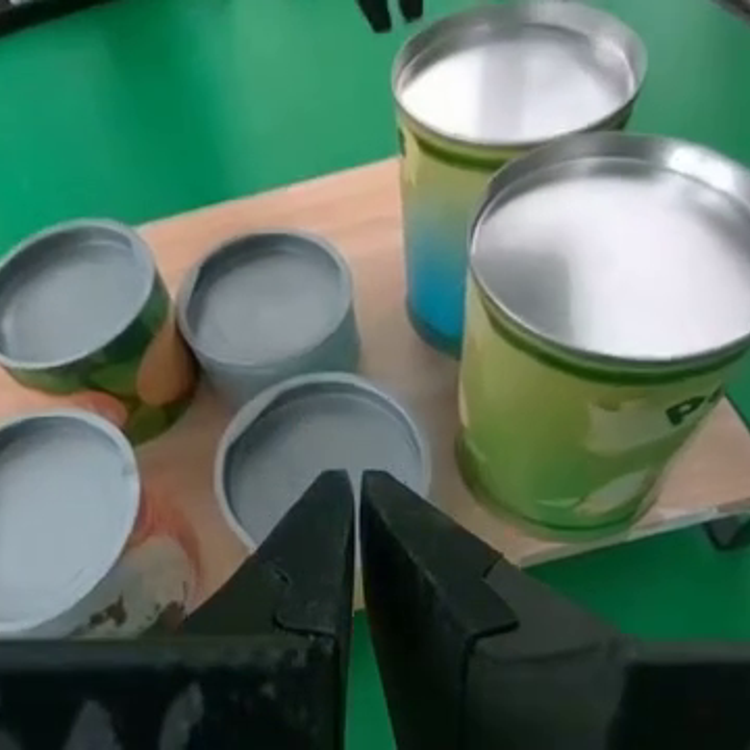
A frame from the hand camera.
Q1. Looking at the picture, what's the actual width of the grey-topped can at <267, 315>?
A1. 2.5 inches

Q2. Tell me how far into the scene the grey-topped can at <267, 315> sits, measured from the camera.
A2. 9.6 inches

